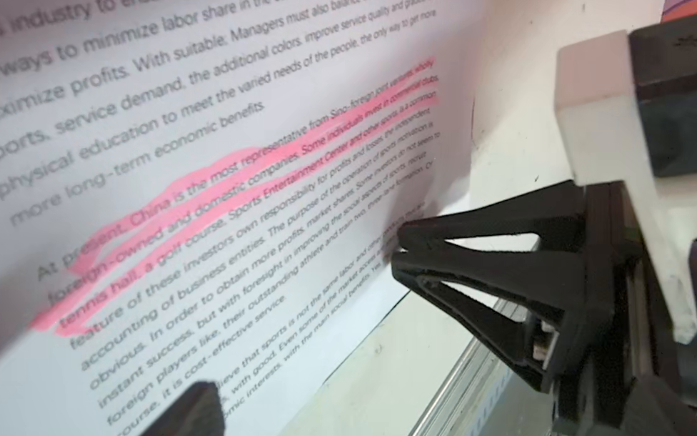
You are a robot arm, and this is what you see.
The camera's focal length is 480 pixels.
In terms of depth, which comes first from the camera: pixel (555,324) or pixel (21,366)? pixel (21,366)
Depth estimate for pixel (426,121), please. about 200mm
For this image, determine the depth of pixel (75,122). about 103mm
How much distance lies between pixel (555,324) and pixel (246,119), point to point? about 127mm
pixel (424,191) or pixel (246,119) nearer to camera pixel (246,119)
What's the distance between pixel (21,366) and pixel (75,122)? about 50mm
quick q: pixel (2,372) under 200mm from the cam? True or false? true
